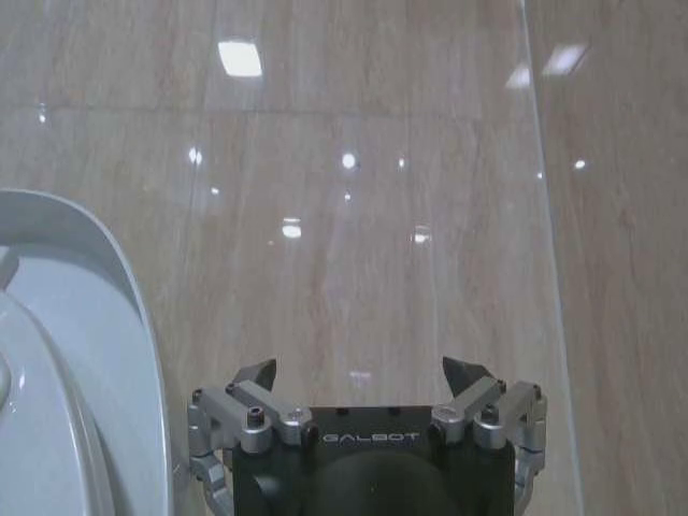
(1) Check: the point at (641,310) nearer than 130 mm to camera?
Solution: no
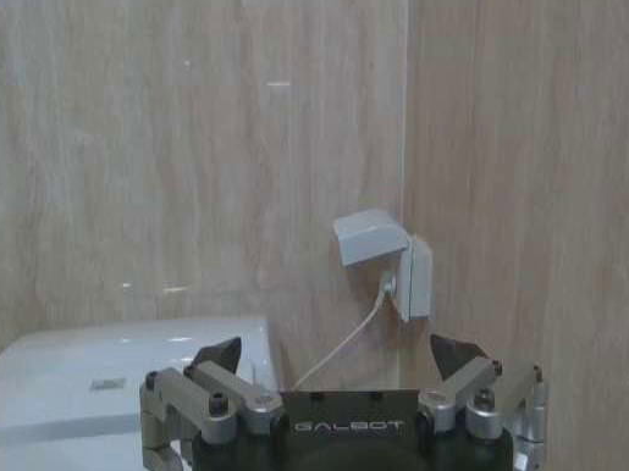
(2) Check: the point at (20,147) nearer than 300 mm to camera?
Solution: no
